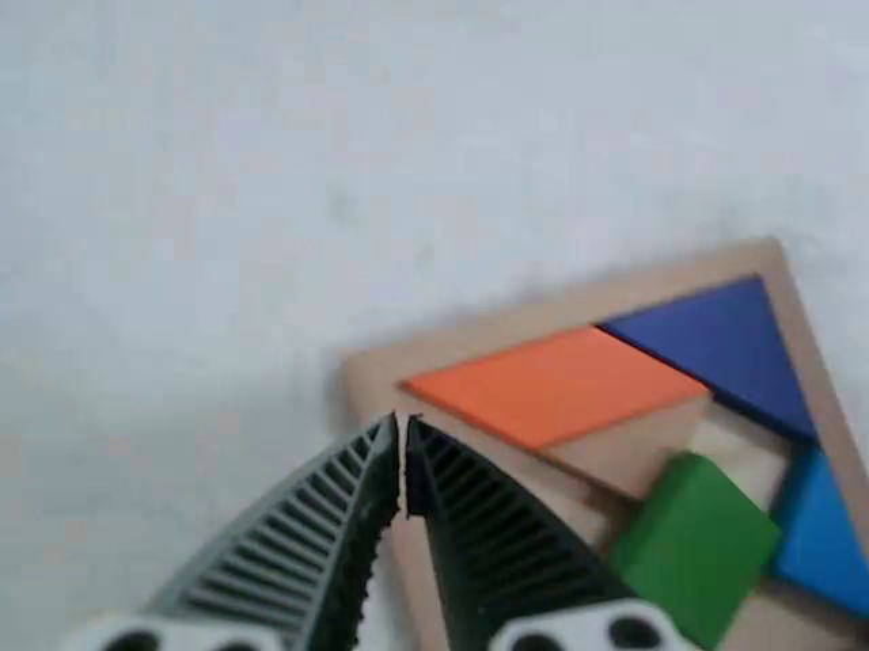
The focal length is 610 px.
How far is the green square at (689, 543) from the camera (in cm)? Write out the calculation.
Actual size ~ 3.0 cm
Edge pixels: (642, 511), (752, 585)
Size in the image = sqrt((752 - 642)**2 + (585 - 511)**2) = 133 px
Depth = focal length * actual size / size in the image = 610 * 3.0 / 133 = 13.8 cm
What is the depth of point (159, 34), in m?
0.157
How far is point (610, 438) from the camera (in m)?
0.147
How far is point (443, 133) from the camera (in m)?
0.165
